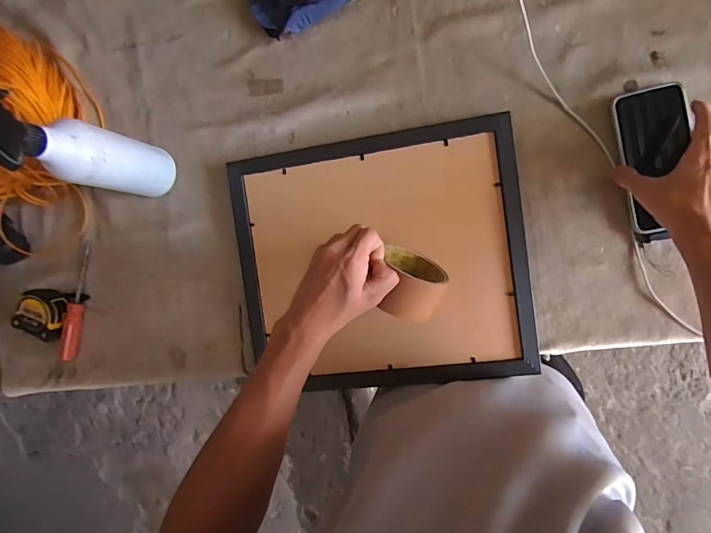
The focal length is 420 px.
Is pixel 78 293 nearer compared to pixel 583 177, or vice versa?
pixel 583 177

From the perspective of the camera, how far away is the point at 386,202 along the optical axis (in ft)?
1.72

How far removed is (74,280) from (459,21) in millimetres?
652

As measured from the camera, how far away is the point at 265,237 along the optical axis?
0.56 metres

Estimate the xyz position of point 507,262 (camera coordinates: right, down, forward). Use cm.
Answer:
(18.4, -0.5, 48.9)

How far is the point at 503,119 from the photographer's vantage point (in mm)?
477

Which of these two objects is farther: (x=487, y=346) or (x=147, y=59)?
(x=147, y=59)

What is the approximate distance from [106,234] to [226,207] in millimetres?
207

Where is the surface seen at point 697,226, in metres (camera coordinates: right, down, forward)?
(0.318, -0.037, 0.366)

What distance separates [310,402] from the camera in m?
1.46

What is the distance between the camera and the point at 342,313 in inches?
15.47

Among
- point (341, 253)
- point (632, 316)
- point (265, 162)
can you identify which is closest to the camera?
point (341, 253)

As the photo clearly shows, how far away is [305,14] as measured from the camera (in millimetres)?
524

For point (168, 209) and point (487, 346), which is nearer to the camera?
point (487, 346)

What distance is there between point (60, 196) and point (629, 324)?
797 mm

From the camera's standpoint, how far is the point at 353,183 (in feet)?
1.73

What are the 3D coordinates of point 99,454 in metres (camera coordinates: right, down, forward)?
(-0.990, 0.730, 1.685)

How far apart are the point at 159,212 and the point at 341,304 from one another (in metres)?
0.36

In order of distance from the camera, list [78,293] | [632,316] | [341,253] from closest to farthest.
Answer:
1. [341,253]
2. [632,316]
3. [78,293]

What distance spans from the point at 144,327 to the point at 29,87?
344mm

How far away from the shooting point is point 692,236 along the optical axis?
1.207 ft

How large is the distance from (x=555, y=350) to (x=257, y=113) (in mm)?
489

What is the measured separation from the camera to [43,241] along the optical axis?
26.60 inches
